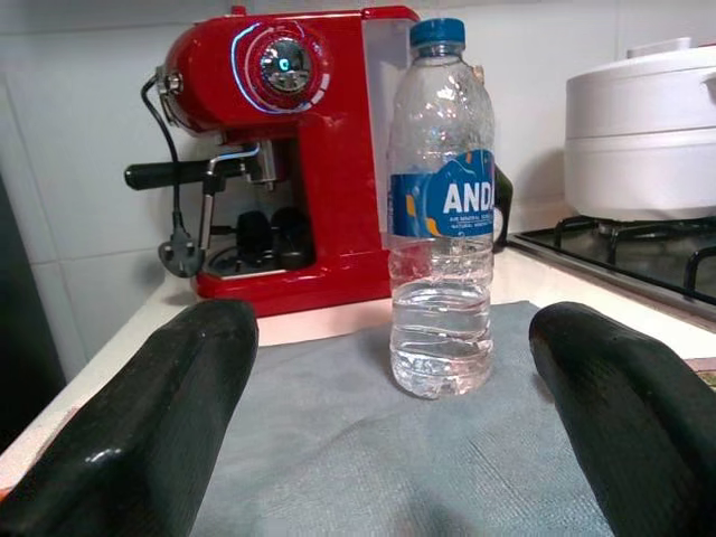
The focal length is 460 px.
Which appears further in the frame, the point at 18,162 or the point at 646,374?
the point at 18,162

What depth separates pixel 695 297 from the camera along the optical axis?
36.4cm

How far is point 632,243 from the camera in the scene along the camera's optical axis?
20.04 inches

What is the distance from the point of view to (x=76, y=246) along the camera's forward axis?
1.998 feet

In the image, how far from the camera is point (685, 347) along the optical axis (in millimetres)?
311

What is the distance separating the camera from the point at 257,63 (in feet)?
1.265

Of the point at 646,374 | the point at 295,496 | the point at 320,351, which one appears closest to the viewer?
the point at 646,374

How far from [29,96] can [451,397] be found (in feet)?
1.971

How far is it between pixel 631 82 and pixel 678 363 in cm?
51.8

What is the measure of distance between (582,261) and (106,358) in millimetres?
481

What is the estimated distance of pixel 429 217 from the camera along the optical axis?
24.1cm

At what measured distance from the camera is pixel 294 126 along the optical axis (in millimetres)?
423

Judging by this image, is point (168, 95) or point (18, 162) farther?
point (18, 162)

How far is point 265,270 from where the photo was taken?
48.0 cm

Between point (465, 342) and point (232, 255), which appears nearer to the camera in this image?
point (465, 342)

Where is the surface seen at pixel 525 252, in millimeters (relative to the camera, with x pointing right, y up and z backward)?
(214, 23, -582)

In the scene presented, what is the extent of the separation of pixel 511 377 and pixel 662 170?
34.8 centimetres

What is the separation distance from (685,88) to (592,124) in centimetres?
9.0

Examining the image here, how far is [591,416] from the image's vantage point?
0.079 meters

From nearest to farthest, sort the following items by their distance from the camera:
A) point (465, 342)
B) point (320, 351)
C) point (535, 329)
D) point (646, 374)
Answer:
point (646, 374) → point (535, 329) → point (465, 342) → point (320, 351)

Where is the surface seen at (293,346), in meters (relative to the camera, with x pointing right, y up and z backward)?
(-0.051, -0.061, -0.365)

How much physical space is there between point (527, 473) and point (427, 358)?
0.085 m

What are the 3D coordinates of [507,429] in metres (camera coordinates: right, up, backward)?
(0.077, -0.082, -0.236)
